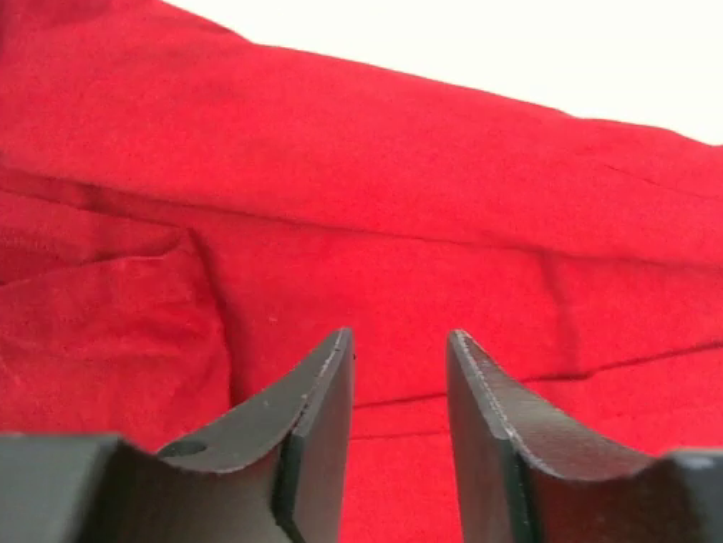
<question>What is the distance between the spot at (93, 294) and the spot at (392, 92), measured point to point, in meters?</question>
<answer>0.167</answer>
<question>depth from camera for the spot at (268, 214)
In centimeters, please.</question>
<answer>26.8</answer>
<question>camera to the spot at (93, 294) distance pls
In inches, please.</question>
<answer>10.5</answer>
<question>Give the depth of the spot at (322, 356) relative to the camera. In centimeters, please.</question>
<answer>12.3</answer>
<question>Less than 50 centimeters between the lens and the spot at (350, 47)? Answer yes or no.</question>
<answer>Yes.</answer>
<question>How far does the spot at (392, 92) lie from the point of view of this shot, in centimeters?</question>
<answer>26.7</answer>
